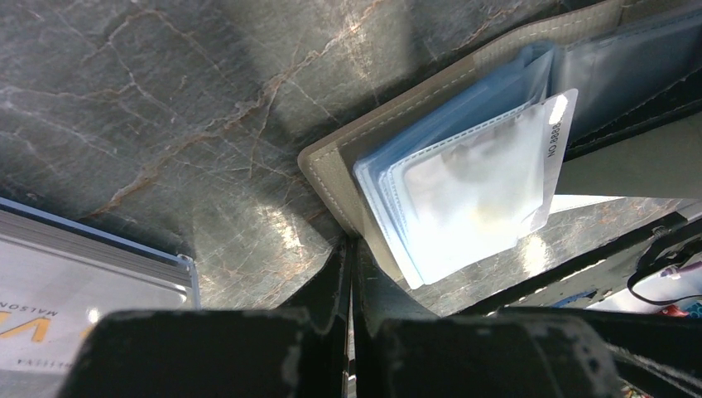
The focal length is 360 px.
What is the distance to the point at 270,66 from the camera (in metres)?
0.087

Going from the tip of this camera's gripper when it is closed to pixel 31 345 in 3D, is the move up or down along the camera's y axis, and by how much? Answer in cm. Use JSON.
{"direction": "down", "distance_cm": 2.5}

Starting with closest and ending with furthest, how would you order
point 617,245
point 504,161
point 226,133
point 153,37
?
point 153,37 → point 226,133 → point 504,161 → point 617,245

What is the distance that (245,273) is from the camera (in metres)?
0.141

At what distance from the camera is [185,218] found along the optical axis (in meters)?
0.111

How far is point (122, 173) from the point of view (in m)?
0.093

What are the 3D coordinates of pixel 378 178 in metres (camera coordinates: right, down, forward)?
(0.007, -0.007, 0.109)

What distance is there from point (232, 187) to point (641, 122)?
0.411 feet

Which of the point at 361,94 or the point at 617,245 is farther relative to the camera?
the point at 617,245

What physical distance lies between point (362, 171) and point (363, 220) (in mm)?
35

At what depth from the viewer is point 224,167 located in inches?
4.04

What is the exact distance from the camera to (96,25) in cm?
6.9

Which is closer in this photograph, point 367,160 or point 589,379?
point 589,379

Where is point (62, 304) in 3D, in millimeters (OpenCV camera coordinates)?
(-83, 29, 100)

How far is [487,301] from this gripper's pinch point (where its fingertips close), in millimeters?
170

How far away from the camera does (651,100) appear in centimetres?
10.8

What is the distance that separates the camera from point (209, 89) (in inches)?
3.37

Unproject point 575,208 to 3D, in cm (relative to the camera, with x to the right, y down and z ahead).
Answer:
(12.6, 0.5, 20.6)

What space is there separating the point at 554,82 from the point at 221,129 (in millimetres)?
99

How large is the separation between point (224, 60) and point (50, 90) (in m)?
0.036

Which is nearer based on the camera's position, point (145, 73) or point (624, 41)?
point (145, 73)

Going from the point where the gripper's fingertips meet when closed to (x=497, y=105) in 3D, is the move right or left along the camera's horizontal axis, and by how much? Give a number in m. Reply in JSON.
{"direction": "right", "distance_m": 0.044}

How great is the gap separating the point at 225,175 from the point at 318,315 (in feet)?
0.177

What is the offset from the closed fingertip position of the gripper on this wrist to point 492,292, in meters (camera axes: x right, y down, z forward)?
(0.100, 0.048, 0.108)

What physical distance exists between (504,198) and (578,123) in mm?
35

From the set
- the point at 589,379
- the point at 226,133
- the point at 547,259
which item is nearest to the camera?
the point at 589,379

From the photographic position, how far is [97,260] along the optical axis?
94 millimetres
